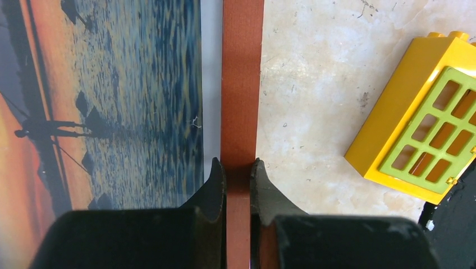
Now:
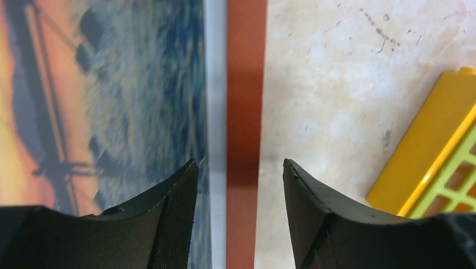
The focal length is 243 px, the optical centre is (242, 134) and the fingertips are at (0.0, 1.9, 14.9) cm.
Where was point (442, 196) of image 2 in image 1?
[409, 147]
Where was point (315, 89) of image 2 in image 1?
[301, 51]
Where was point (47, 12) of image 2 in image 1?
out of view
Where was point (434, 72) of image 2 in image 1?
[407, 37]
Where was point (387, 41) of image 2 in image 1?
[367, 7]
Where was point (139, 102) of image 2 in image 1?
[130, 54]
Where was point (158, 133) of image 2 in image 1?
[149, 89]
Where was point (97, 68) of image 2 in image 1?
[85, 16]
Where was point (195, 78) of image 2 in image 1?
[188, 29]
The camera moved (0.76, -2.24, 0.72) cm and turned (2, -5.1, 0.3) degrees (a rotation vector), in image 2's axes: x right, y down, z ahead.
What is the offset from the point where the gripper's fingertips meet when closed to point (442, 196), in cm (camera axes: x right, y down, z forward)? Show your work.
Same point in image 1: (409, 147)
Lens distortion: small
With the camera's turn undone = (409, 147) rotated by (-2, 5.1, -0.3) degrees = (444, 156)
Disparity in y = 156 - 196 = -40 px
Pixels from centre = 156 - 134 = 22 px
Depth = (focal length * move down - pixels from centre * move ahead) / disparity = (243 * (-2.24) - 22 * 0.72) / (-40) = (-544.32 - 15.84) / (-40) = -560.16 / (-40) = 14.0 cm
Right of the camera ≈ 11.7 cm
Down from the camera ≈ 3.7 cm
From the fingertips = (right, down, depth) - fingertips = (11.7, 3.7, 14.0) - (0.0, 1.9, 14.9) = (11.7, 1.8, -0.9) cm
Is that point where the fingertips would close? no
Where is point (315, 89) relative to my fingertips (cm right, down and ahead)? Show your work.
Same point in image 1: (301, 51)
Lens distortion: small
With the camera's turn undone = (301, 51) rotated by (-2, 5.1, -0.3) degrees = (323, 58)
Disparity in y = 58 - 89 = -31 px
Pixels from centre = 58 - 134 = -76 px
Depth = (focal length * move down - pixels from centre * move ahead) / disparity = (243 * (-2.24) - (-76) * 0.72) / (-31) = (-544.32 - (-54.72)) / (-31) = -489.6 / (-31) = 15.8 cm
Right of the camera = (x - centre x) * depth / focal length = (315 - 242) * 15.8 / 243 = 4.7 cm
Down from the camera = (y - centre y) * depth / focal length = (89 - 134) * 15.8 / 243 = -2.9 cm
From the fingertips = (right, down, depth) - fingertips = (4.7, -2.9, 15.8) - (0.0, 1.9, 14.9) = (4.7, -4.8, 0.9) cm
Is that point where the fingertips would close? no
